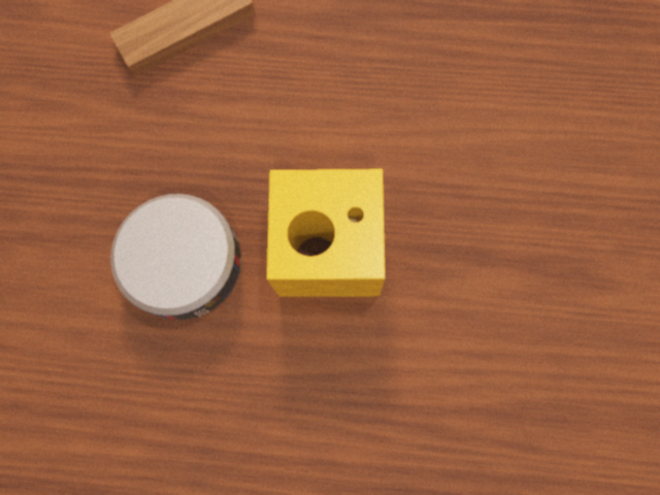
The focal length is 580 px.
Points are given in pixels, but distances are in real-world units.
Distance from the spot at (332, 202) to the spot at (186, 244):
10.6 centimeters
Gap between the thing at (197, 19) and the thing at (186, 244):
11.7 centimeters
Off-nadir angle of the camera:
14°
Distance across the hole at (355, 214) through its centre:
1.1 centimeters
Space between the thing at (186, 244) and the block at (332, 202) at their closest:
2.8 centimeters
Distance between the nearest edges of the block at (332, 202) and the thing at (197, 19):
15.2 centimeters
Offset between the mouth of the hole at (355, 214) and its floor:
1.8 centimeters
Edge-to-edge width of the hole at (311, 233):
3.0 centimeters
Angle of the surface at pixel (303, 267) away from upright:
90°
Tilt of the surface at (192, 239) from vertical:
90°
